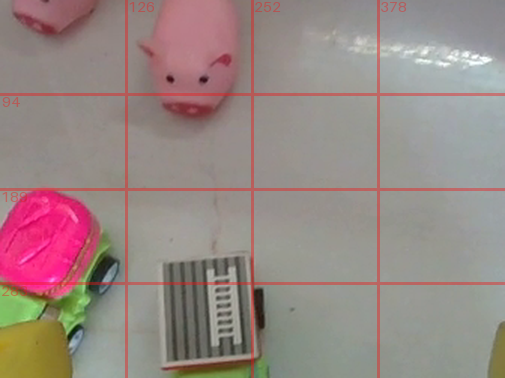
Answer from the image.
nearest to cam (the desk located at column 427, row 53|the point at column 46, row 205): The point at column 46, row 205
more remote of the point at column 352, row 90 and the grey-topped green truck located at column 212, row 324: The point at column 352, row 90
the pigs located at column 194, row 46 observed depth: 0.193 m
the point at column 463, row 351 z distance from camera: 0.192 m
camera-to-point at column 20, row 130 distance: 0.217 m
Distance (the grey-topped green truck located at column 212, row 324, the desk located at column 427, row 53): 0.128 m
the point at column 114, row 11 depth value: 0.227 m
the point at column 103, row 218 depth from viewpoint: 0.208 m
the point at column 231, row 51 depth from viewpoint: 0.198 m
